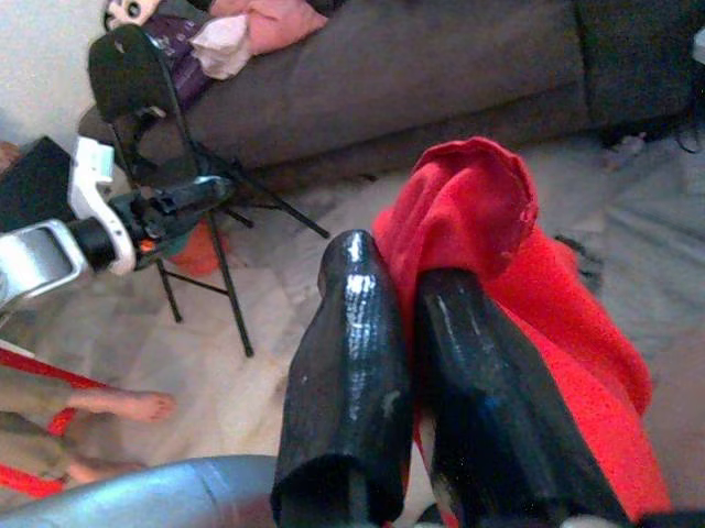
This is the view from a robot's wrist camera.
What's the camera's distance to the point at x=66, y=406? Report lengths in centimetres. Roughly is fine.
116 cm
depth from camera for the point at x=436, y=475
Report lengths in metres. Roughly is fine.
0.06 m
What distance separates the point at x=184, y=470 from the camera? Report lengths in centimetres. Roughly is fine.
36 cm
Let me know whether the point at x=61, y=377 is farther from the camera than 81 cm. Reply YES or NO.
YES
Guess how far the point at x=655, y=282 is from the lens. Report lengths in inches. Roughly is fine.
33 in
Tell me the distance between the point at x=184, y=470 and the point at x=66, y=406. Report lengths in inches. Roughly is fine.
41 in
